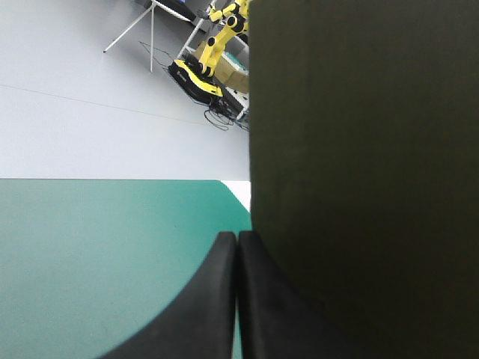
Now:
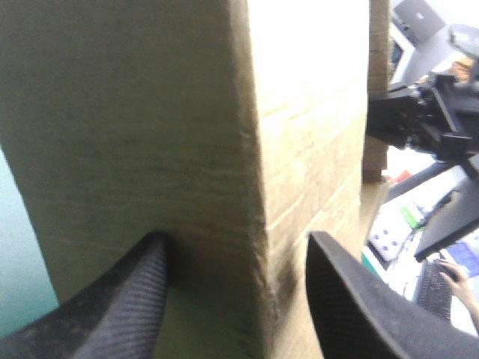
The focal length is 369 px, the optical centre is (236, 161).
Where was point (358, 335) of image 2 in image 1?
on the gripper
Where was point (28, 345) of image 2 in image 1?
on the gripper
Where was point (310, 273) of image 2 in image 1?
on the gripper
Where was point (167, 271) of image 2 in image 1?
on the gripper
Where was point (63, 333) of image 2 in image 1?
on the gripper
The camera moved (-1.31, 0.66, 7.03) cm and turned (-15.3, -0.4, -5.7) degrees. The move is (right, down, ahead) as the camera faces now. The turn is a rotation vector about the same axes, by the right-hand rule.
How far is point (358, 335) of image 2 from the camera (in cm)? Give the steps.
Match in image 1: it moves with the camera, so can't triangulate
Depth ≈ 7.6 cm
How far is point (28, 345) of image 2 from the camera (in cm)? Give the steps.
Match in image 1: it moves with the camera, so can't triangulate
Depth ≈ 6.1 cm
